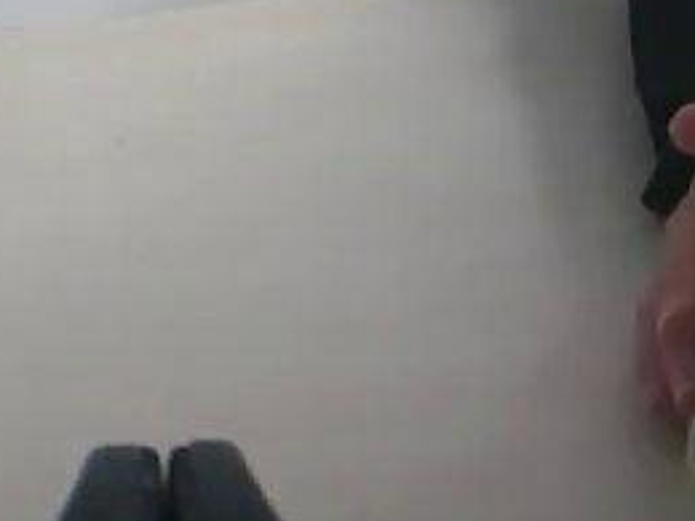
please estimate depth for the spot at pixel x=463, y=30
65.9 cm
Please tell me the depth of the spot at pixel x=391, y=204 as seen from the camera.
52.4 cm
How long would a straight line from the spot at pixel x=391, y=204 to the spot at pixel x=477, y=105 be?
9.2 cm
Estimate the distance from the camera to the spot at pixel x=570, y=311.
46.8 cm
